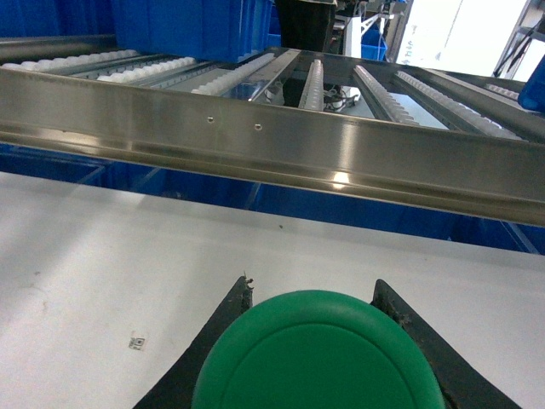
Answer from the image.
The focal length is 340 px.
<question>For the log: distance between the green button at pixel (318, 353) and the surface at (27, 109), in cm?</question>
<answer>~49.1 cm</answer>
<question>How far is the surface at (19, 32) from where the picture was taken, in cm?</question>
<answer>~68.8 cm</answer>
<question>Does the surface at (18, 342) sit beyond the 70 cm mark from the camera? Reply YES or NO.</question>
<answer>NO</answer>
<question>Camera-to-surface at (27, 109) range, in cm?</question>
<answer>~41.1 cm</answer>
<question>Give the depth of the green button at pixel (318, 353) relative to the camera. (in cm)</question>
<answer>~6.2 cm</answer>
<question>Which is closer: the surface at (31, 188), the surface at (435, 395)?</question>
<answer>the surface at (435, 395)</answer>
